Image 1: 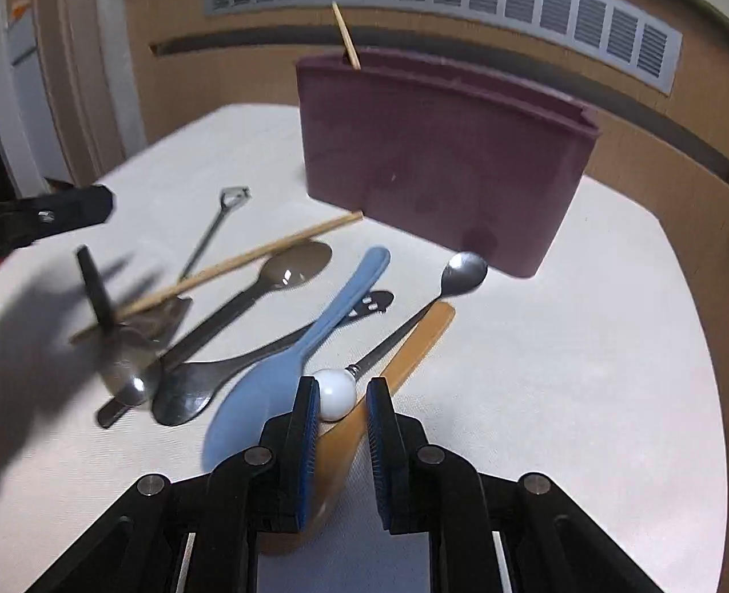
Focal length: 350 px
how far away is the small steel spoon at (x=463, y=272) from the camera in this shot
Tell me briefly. Around 20.4 cm.
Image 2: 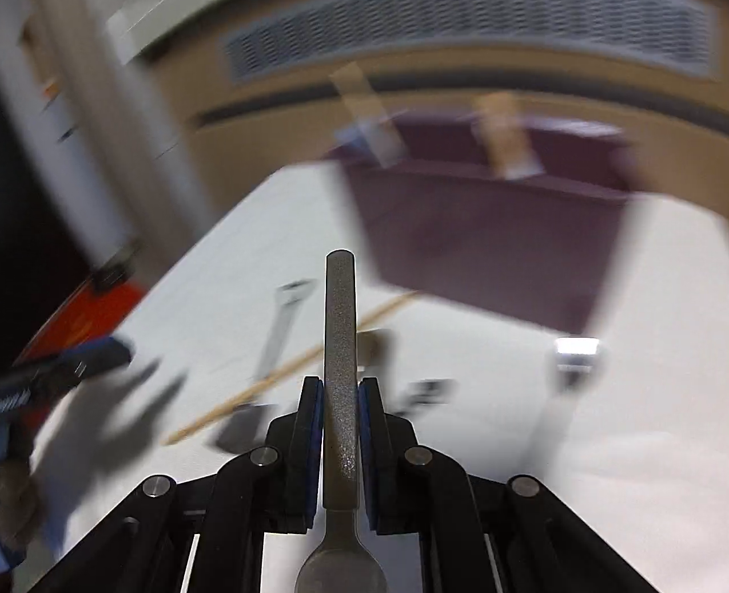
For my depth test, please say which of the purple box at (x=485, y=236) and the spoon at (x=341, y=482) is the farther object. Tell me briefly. The farther one is the purple box.
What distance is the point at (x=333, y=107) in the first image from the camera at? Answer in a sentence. The point at (x=333, y=107) in the first image sits about 19.5 cm away.
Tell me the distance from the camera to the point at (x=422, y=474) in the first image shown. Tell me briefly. That's 7.5 cm.
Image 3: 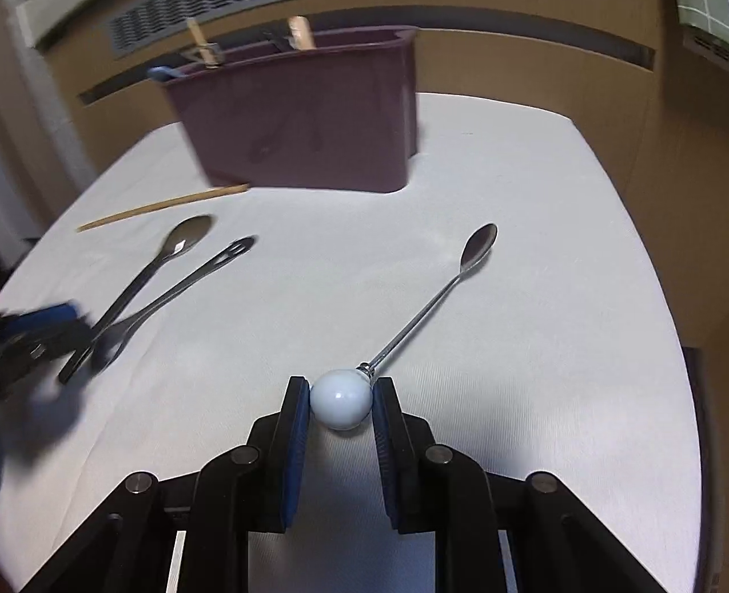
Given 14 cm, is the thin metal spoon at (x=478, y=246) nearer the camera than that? No.
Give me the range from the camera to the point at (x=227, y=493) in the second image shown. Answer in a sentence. The camera is 6.2 cm from the point at (x=227, y=493) in the second image shown.
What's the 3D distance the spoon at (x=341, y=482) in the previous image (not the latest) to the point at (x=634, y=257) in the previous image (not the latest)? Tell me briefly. ~27.7 cm
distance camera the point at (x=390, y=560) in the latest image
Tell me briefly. Approximately 9.9 cm.
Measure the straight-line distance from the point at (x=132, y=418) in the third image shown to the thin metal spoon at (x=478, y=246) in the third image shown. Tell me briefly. Estimated: 20.1 cm.
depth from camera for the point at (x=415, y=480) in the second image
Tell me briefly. Around 7.3 cm.
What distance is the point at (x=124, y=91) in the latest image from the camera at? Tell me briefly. About 40.4 cm from the camera.
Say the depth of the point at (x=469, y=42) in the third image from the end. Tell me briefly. Close to 29.1 cm.
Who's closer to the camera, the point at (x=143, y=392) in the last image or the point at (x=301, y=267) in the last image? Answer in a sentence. That would be the point at (x=143, y=392) in the last image.
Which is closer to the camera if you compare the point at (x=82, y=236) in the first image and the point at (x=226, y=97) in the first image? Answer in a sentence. The point at (x=82, y=236) in the first image is the nearer one.
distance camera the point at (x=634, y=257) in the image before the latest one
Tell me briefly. It's roughly 22.6 cm from the lens.
